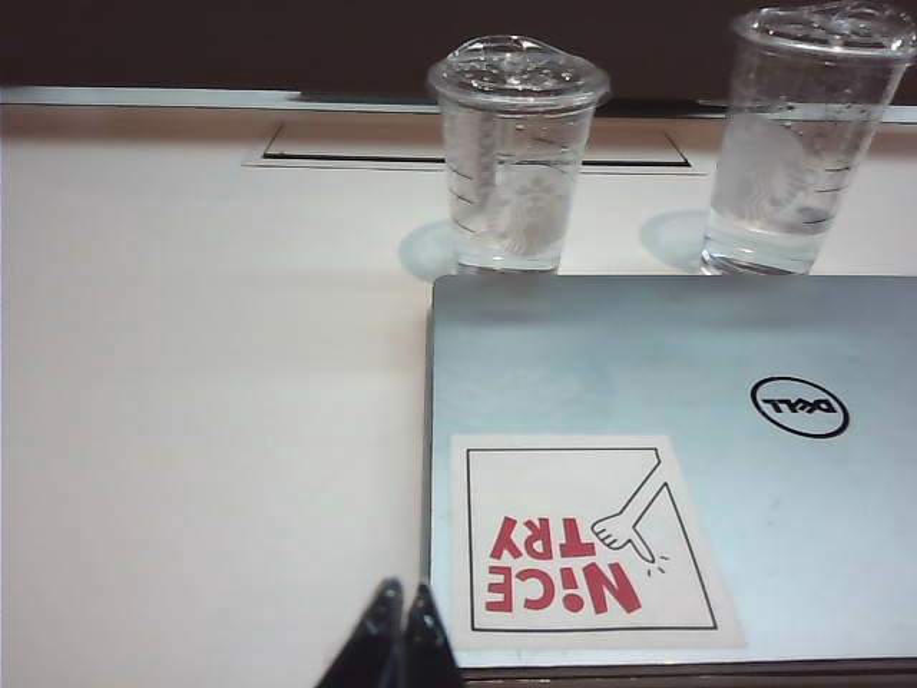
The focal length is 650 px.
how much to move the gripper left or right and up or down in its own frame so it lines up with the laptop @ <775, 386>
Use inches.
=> 5.9 in to the right, 3.3 in down
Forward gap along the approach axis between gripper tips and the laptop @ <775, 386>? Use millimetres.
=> 193 mm
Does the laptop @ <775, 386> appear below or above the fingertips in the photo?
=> above
